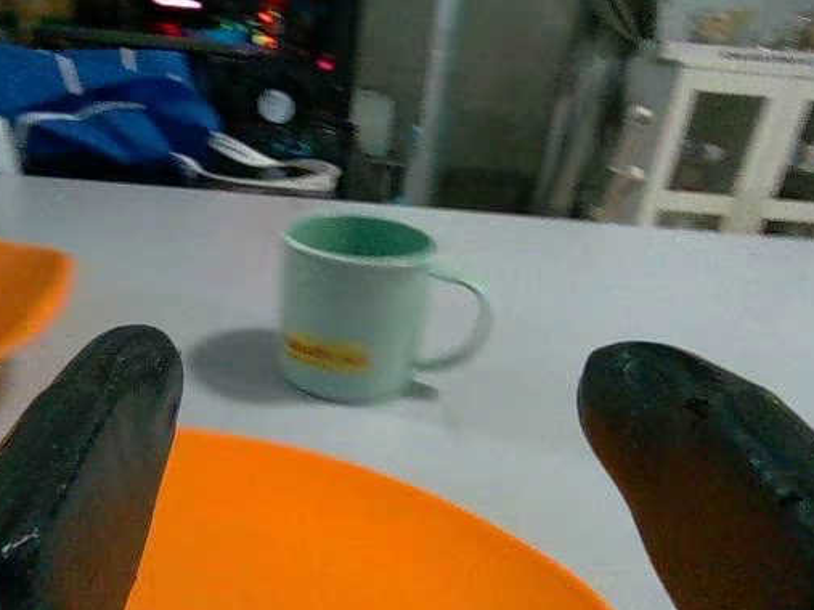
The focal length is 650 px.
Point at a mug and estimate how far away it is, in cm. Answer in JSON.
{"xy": [355, 288], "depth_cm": 30.4}
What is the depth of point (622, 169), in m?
0.933
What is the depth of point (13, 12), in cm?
104.0
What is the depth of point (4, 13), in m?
1.032
